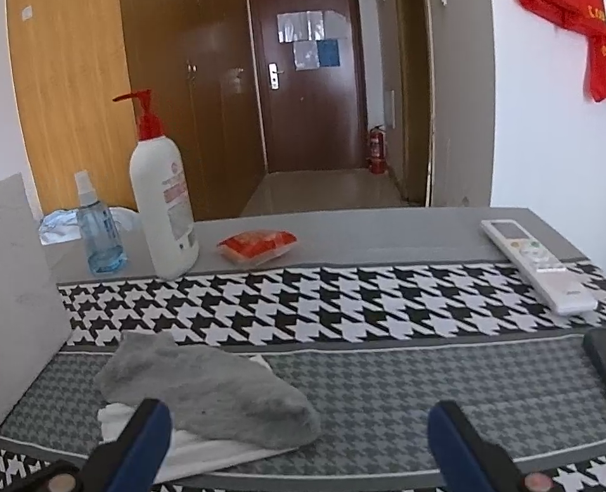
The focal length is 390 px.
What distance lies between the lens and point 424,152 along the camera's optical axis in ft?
8.707

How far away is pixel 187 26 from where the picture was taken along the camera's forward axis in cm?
181.2

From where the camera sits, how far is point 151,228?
371 millimetres

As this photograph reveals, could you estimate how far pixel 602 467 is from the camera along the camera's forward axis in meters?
0.144

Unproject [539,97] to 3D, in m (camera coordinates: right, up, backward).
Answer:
(0.796, 0.537, -1.079)

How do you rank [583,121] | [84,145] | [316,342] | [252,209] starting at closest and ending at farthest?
1. [316,342]
2. [583,121]
3. [84,145]
4. [252,209]

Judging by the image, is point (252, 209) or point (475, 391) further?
point (252, 209)

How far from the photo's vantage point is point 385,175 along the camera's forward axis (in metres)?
3.602

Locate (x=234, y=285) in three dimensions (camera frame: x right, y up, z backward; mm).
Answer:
(-66, -38, -370)

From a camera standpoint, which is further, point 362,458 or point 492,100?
point 492,100

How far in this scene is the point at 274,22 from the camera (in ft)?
10.893

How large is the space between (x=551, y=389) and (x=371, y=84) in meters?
3.753

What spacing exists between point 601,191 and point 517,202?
1.315 ft

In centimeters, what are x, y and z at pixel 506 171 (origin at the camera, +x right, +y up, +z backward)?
(70.1, 28.0, -120.7)

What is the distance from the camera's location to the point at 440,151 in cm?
183.9

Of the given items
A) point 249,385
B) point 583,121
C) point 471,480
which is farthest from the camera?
point 583,121

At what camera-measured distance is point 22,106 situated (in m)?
1.288

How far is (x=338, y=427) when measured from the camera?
206mm

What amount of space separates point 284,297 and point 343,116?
142.32 inches

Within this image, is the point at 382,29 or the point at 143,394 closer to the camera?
the point at 143,394

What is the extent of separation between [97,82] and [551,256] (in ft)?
5.033

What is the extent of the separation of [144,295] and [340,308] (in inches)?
7.82

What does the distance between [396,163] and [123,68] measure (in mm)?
2320
